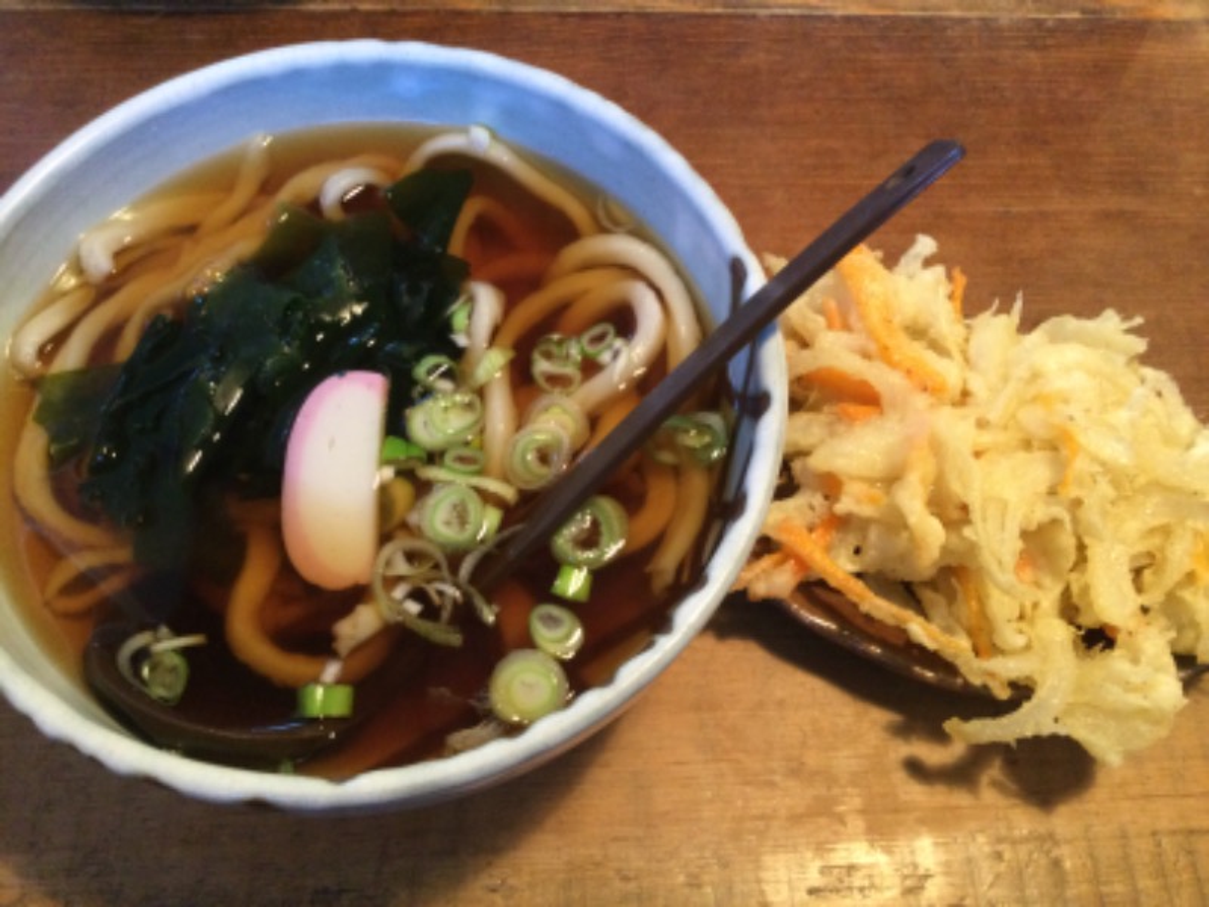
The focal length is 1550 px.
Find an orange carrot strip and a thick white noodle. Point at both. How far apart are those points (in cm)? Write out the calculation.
Orange carrot strip: pixel (863, 591), depth ≈ 39.6 cm
Thick white noodle: pixel (508, 165), depth ≈ 40.5 cm
Gap in the image plane ≈ 14.3 cm
Depth gap = 40.5 - 39.6 = 0.9 cm
Straight-line distance = sqrt(gap in the image plane^2 + depth gap^2) = sqrt(14.3^2 + 0.9^2) = 14.3 cm
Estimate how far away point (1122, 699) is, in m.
0.382
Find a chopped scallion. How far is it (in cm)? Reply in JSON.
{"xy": [528, 687], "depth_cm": 34.7}
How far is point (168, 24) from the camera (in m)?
0.494
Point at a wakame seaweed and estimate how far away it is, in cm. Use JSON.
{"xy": [259, 362], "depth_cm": 36.5}
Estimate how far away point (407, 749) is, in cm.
34.4
